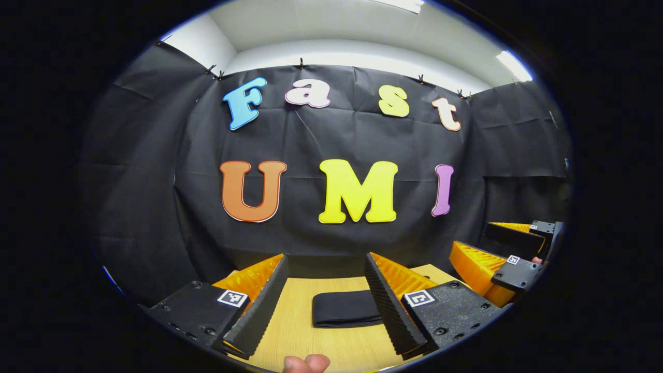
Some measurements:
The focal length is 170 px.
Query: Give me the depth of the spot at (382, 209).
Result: About 60.8 cm
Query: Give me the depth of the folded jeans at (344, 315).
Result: About 37.1 cm
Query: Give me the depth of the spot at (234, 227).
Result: About 54.8 cm
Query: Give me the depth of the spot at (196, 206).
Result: About 51.4 cm
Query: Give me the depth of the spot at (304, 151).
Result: About 58.1 cm
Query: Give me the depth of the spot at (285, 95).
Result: About 57.0 cm
